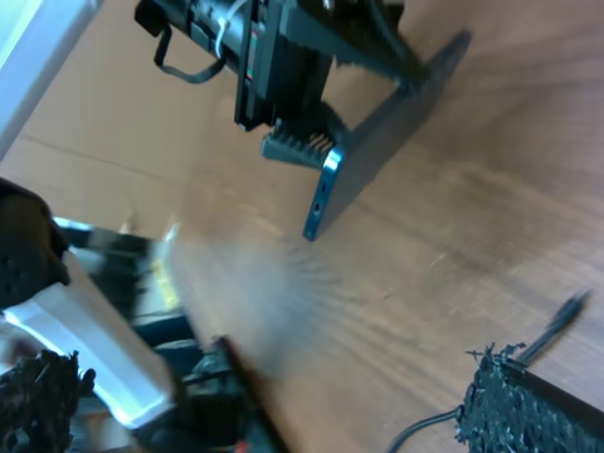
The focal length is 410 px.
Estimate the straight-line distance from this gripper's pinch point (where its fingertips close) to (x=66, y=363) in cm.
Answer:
4.7

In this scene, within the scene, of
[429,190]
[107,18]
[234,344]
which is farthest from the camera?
[107,18]

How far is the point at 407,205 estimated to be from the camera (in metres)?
0.413

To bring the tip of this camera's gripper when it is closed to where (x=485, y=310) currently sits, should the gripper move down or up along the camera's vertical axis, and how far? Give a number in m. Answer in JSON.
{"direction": "down", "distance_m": 0.031}

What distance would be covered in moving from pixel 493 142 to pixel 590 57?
85mm

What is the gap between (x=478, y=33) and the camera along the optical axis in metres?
0.386

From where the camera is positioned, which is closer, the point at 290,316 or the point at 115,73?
the point at 290,316

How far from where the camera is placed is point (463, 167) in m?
0.370

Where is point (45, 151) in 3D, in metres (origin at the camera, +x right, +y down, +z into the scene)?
(-0.571, -0.167, 0.872)

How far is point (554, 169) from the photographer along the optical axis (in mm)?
309

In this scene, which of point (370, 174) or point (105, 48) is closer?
point (370, 174)

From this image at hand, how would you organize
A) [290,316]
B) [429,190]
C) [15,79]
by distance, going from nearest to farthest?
1. [15,79]
2. [429,190]
3. [290,316]

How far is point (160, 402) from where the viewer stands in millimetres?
425

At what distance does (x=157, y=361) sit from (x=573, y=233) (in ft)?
1.286

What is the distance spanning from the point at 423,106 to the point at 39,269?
11.57 inches

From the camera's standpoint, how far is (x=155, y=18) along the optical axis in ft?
0.949

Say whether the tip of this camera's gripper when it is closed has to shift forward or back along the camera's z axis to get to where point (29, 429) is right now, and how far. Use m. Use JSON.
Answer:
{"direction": "back", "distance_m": 0.019}

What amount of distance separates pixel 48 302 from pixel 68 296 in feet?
0.051

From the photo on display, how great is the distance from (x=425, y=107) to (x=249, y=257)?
428mm

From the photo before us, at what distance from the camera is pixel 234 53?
0.261 m

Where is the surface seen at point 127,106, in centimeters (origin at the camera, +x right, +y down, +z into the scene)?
(-39.0, -26.9, 88.9)

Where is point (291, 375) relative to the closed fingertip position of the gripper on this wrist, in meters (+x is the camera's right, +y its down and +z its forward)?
(-0.008, 0.148, 0.405)

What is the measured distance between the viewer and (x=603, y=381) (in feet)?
0.857

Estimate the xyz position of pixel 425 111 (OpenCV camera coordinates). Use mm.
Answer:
(84, -78, 281)

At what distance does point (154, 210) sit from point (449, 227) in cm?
82.4

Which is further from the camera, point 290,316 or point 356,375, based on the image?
point 290,316

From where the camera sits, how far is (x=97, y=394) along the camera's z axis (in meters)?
0.400
